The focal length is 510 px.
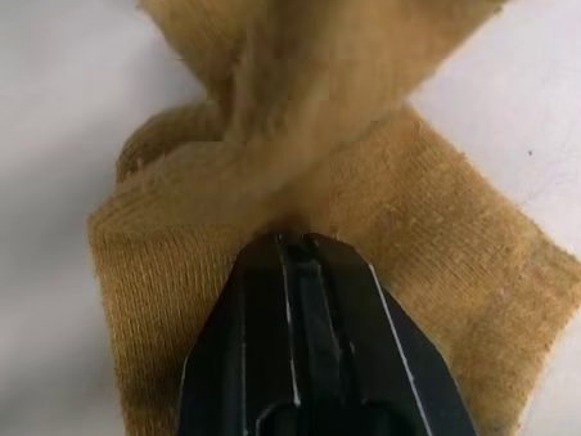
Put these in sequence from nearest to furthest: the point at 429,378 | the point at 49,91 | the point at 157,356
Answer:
the point at 429,378, the point at 157,356, the point at 49,91

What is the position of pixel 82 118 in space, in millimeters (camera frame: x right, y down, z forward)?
(-47, -23, 111)

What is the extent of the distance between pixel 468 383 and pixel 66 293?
7.5 centimetres

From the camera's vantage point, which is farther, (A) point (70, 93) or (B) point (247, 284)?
(A) point (70, 93)

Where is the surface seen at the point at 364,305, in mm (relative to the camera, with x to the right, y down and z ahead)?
(10, 12, 70)

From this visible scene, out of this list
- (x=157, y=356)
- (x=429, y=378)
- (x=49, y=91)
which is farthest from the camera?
(x=49, y=91)

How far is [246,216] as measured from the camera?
0.307ft

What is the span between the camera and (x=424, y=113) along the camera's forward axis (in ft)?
0.385

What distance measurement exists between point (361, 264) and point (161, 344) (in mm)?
36

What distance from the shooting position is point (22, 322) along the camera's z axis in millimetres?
92

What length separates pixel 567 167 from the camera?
0.402 feet

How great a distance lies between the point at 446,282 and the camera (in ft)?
0.312

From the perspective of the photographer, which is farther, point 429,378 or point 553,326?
point 553,326

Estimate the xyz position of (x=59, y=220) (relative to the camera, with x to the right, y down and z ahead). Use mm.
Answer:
(-48, 1, 101)

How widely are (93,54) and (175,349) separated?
7.5 centimetres

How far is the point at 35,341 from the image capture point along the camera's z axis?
91 millimetres

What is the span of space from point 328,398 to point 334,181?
0.155ft

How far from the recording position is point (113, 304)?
86 millimetres

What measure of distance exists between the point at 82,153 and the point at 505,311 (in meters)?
0.090

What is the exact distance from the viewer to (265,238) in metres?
0.090

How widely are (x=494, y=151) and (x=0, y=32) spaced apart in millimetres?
122

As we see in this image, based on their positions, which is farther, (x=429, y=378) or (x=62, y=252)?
(x=62, y=252)

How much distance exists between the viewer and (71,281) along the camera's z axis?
0.096m
